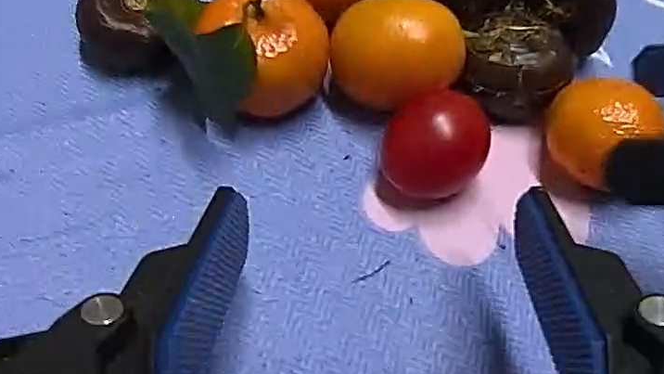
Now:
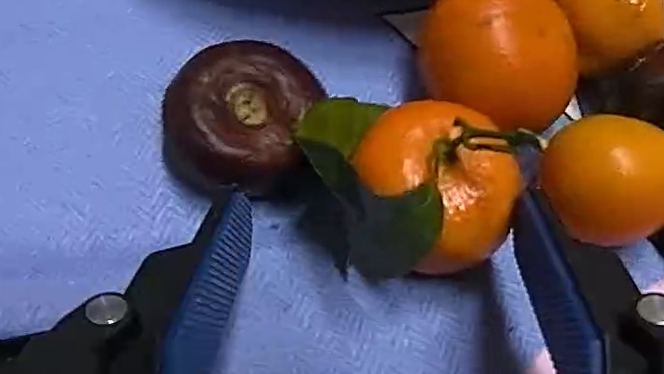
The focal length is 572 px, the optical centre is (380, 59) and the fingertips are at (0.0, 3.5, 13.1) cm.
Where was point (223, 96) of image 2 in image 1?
out of view
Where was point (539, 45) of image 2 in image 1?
out of view
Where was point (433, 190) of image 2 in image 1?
[243, 32]
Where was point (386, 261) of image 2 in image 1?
[217, 91]
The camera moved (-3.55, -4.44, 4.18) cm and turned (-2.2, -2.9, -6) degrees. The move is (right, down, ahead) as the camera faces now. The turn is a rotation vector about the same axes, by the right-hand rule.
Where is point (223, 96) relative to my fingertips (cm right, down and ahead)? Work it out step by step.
Same point in image 1: out of view, so can't triangulate
Depth by eye ~ 13.0 cm
Right of the camera = (x - centre x) * depth / focal length = (223 - 380) * 13.0 / 572 = -3.6 cm
Down from the camera = (y - centre y) * depth / focal length = (96 - 59) * 13.0 / 572 = 0.8 cm
From the fingertips = (right, down, depth) - fingertips = (-3.6, 0.8, 13.0) - (0.0, 3.5, 13.1) = (-3.6, -2.7, -0.1) cm
Between the fingers? no
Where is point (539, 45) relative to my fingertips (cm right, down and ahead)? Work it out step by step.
Same point in image 1: out of view, so can't triangulate
Depth by eye ~ 14.0 cm
Right of the camera = (x - centre x) * depth / focal length = (539 - 380) * 14.0 / 572 = 3.9 cm
Down from the camera = (y - centre y) * depth / focal length = (45 - 59) * 14.0 / 572 = -0.3 cm
From the fingertips = (right, down, depth) - fingertips = (3.9, -0.3, 14.0) - (0.0, 3.5, 13.1) = (3.9, -3.8, 0.9) cm
Between the fingers? no
